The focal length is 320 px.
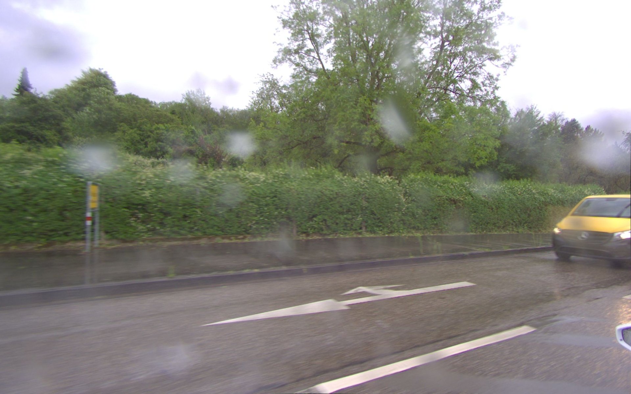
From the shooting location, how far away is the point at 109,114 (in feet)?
170

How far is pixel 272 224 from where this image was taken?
11.3 m

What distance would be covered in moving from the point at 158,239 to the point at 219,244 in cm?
179

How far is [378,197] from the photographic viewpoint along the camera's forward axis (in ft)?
43.3

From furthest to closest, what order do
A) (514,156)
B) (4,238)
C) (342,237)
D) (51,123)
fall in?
(51,123) > (514,156) > (342,237) > (4,238)

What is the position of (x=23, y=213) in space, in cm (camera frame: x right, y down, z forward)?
(-760, 34, 837)

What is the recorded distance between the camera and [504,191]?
1623cm

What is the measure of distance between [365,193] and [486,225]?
271 inches

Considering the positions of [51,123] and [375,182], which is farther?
[51,123]

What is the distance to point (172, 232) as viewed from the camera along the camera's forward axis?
10.1 meters

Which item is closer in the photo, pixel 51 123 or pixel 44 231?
pixel 44 231

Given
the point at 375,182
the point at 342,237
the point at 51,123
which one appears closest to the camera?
the point at 342,237

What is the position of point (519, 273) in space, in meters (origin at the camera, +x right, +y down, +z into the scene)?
(4.39, 1.55, 7.04)

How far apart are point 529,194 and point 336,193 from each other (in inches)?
442

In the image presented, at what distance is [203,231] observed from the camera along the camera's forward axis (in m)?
10.6

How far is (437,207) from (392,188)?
101 inches

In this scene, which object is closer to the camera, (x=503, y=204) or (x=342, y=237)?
(x=342, y=237)

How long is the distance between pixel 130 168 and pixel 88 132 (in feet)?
167

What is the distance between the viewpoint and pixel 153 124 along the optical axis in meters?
47.9

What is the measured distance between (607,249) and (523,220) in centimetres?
865

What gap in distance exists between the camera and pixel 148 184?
9.84 m

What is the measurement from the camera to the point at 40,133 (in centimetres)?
3336

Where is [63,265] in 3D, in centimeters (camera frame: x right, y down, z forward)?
(-689, 172, 877)
